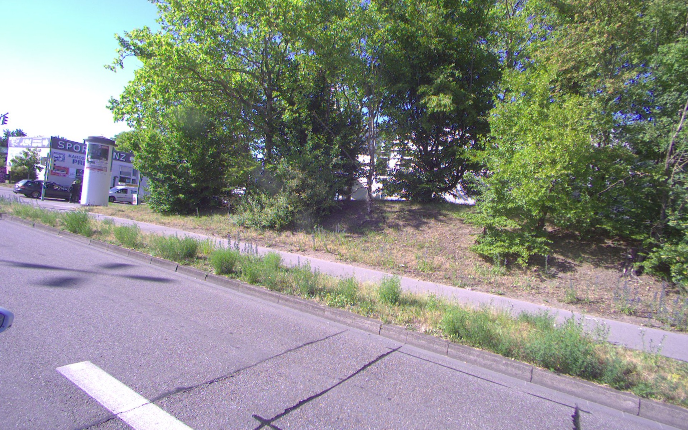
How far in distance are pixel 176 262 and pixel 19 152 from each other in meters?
61.3

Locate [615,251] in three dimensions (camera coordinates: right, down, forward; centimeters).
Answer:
(747, 72, 977)

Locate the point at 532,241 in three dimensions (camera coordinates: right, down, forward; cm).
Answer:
(503, 43, 950)

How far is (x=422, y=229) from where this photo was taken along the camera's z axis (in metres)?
12.7

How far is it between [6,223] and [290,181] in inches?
396

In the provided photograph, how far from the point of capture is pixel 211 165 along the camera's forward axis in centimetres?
1777

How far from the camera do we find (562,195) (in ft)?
29.8

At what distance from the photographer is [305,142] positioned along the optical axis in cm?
1720

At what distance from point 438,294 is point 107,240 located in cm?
918

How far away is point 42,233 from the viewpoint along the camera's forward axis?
11.2 meters

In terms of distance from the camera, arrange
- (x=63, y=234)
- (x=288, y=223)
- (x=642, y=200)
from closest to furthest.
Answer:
1. (x=642, y=200)
2. (x=63, y=234)
3. (x=288, y=223)

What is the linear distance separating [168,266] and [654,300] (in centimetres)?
1045

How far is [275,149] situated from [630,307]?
1458cm

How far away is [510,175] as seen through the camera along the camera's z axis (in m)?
9.58

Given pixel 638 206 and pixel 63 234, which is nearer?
pixel 638 206

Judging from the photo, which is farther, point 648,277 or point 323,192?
point 323,192

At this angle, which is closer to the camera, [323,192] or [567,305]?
[567,305]

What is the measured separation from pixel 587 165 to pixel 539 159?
41.3 inches

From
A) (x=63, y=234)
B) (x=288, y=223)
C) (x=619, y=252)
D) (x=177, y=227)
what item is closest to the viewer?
(x=619, y=252)

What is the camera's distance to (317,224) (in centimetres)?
1377

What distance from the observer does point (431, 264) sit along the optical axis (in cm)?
991

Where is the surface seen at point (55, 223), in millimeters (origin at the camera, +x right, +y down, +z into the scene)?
(-9626, -41, 11733)

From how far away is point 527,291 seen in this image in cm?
838
